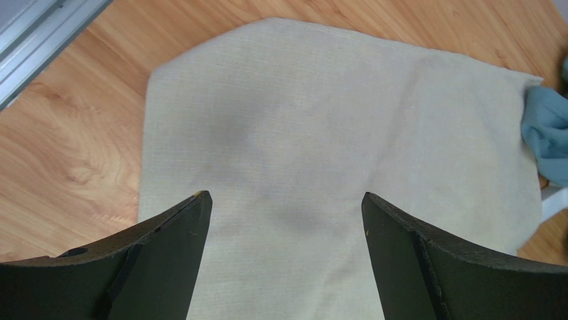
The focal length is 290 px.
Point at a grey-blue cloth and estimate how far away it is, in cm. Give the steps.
Position in the image: (545, 130)
Opposite edges: (544, 87), (544, 176)
Apparent size = 176 - 87 = 89 px
Real size ~ 11.8 cm
Depth = focal length * real size / apparent size = 290 * 11.8 / 89 = 38.4 cm
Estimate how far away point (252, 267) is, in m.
0.28
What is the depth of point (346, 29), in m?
0.30
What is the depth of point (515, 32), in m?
0.38
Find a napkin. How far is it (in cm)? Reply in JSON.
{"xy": [320, 126], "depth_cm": 29.2}
